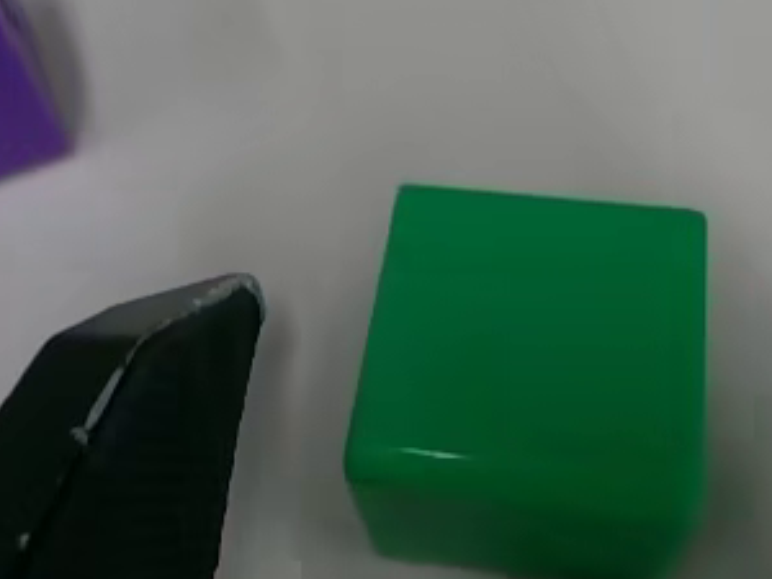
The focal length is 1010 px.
Before I do anything, I need to know how wide the dark green block is. Use centimeters. Round it. Number only. Answer: 3
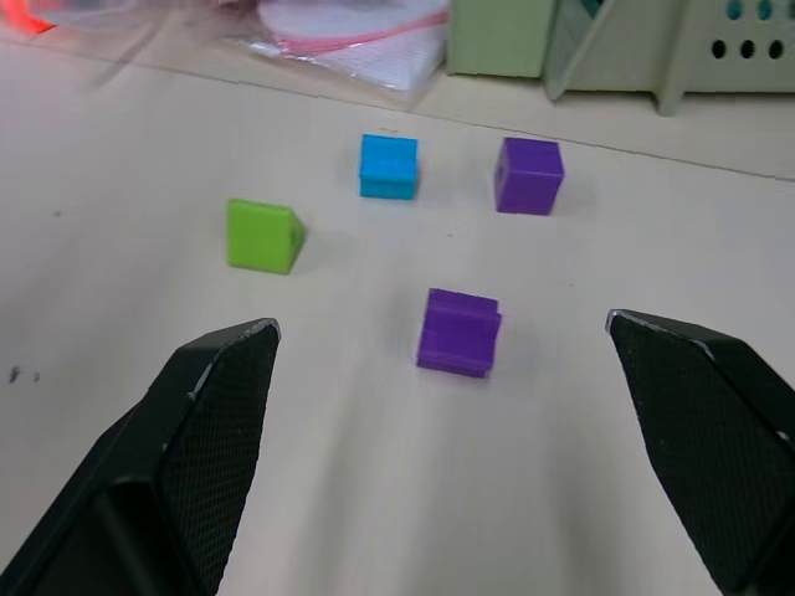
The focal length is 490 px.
Before I do anything, I need to know how wide the star is. Use centimeters. Round it. Number only. Answer: 3
